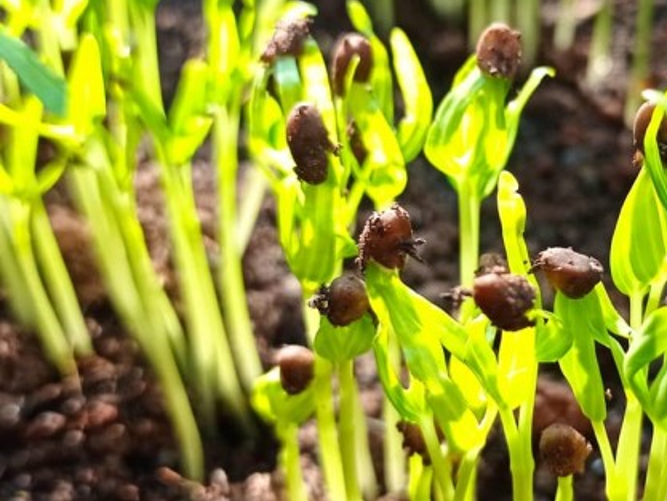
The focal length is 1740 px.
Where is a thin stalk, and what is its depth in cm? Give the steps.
Pixel: (136, 309)
Edge pixels: (79, 168), (200, 479)
Size in the image = √((200 - 79)² + (479 - 168)²) = 334 px
Physical size ≈ 3.4 cm
Distance from the camera = focal length × physical size / size in the image = 1740 × 3.4 / 334 = 17.7 cm
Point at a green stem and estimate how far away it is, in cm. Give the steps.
Pixel: (232, 248)
Edge pixels: (229, 101), (245, 389)
Size in the image = √((245 - 229)² + (389 - 101)²) = 288 px
Physical size ≈ 2.9 cm
Distance from the camera = focal length × physical size / size in the image = 1740 × 2.9 / 288 = 17.5 cm
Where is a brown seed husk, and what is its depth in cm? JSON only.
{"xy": [309, 143], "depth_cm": 14.2}
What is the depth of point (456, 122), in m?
0.154
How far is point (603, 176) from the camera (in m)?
0.229
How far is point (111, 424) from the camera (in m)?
0.180
